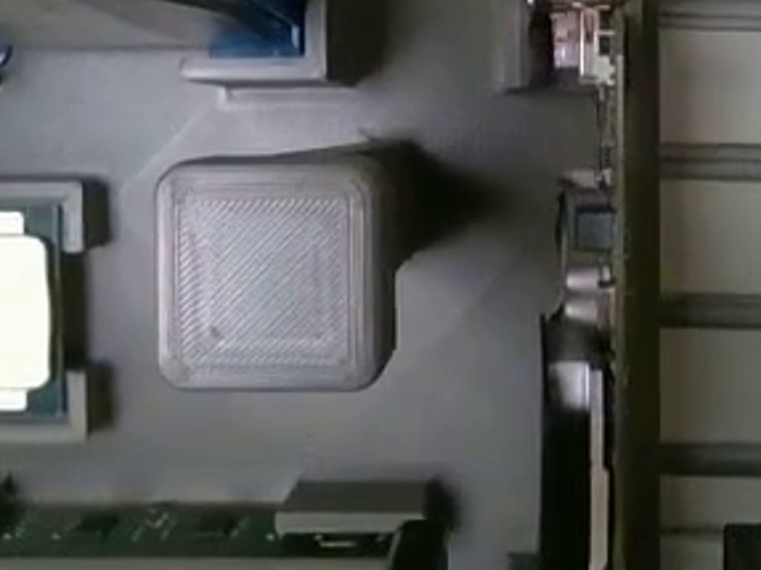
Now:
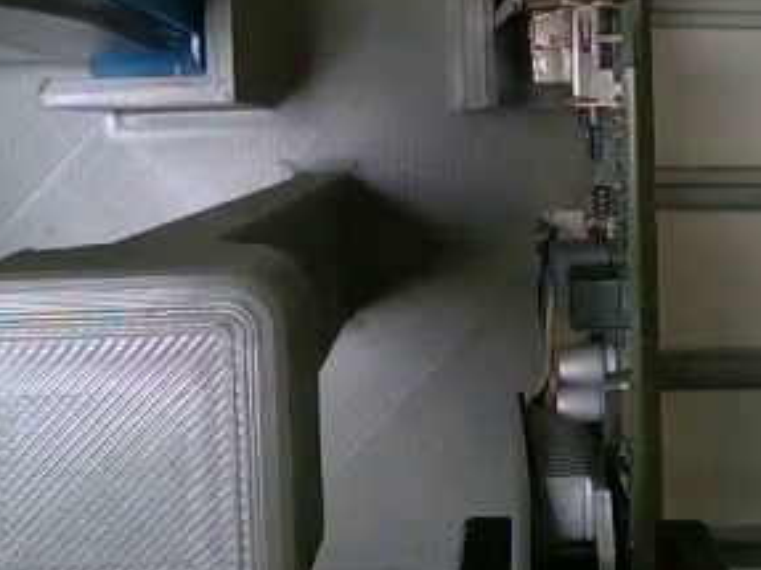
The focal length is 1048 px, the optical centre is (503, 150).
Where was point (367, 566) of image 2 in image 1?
[418, 458]
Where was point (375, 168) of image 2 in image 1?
[430, 138]
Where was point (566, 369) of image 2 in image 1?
[571, 282]
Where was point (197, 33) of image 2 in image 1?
[298, 25]
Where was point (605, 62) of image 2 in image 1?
[603, 50]
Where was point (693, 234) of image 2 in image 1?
[690, 198]
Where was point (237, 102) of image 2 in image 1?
[327, 79]
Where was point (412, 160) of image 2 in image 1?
[461, 131]
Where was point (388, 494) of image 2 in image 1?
[435, 401]
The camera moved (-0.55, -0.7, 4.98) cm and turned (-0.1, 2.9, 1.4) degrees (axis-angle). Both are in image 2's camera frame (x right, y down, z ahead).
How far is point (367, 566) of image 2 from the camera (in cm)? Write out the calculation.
Same point in image 1: (418, 458)
Lens distortion: small
Corrected for the turn = (418, 458) rotated by (0.1, -2.9, -1.4) degrees = (372, 460)
Disparity in y = 460 - 566 = -106 px
Pixels from centre = 460 - 150 = 310 px
Depth = (focal length * move down - pixels from centre * move ahead) / disparity = (1048 * (-0.7) - 310 * 4.98) / (-106) = (-733.6 - 1543.8) / (-106) = -2277.4 / (-106) = 21.5 cm
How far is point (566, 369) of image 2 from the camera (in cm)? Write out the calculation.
Same point in image 1: (571, 282)
Lens distortion: small
Corrected for the turn = (571, 282) rotated by (0.1, -2.9, -1.4) degrees = (521, 279)
Disparity in y = 279 - 369 = -90 px
Pixels from centre = 279 - 150 = 129 px
Depth = (focal length * move down - pixels from centre * move ahead) / disparity = (1048 * (-0.7) - 129 * 4.98) / (-90) = (-733.6 - 642.42) / (-90) = -1376.02 / (-90) = 15.3 cm
